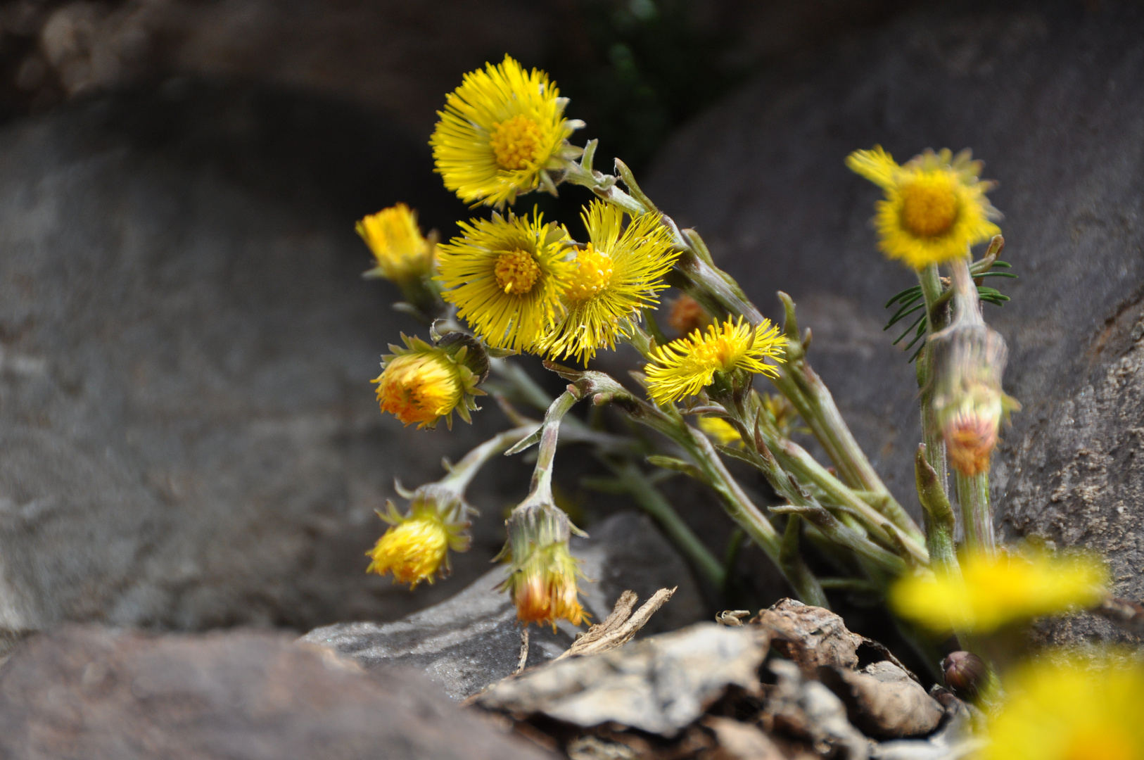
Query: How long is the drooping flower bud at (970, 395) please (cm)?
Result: 2.6
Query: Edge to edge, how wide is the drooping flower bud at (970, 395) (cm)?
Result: 1.4
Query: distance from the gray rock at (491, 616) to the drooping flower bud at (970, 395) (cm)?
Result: 12.9
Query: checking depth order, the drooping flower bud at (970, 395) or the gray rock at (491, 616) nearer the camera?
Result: drooping flower bud
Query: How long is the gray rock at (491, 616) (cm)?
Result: 9.7
